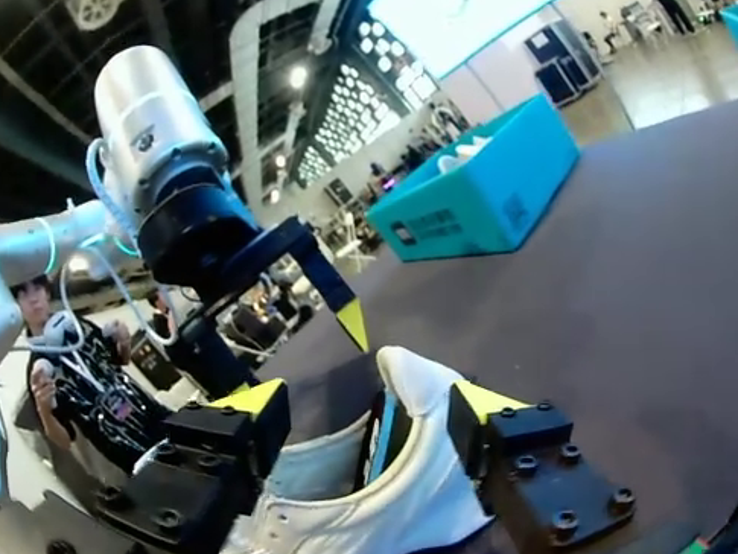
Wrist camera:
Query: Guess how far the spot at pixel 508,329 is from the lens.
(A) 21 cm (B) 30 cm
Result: B
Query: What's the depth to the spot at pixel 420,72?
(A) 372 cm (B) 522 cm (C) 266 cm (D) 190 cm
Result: B
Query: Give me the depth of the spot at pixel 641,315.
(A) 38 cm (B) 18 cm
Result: B
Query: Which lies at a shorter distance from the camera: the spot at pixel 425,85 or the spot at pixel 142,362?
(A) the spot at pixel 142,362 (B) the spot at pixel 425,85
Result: A
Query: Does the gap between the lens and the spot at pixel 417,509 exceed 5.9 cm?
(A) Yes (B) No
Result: A
